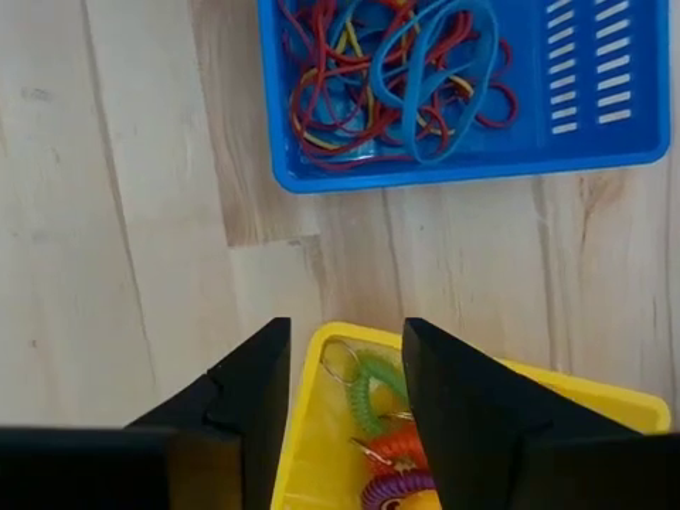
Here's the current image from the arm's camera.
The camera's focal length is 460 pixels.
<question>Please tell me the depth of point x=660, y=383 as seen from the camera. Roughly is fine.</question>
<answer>About 0.26 m</answer>
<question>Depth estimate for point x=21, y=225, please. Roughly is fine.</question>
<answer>About 0.19 m</answer>
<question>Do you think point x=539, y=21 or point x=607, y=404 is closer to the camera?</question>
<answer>Point x=607, y=404</answer>
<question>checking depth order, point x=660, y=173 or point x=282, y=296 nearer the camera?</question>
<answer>Point x=282, y=296</answer>
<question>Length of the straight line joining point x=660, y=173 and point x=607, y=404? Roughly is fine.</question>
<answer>About 0.13 m</answer>
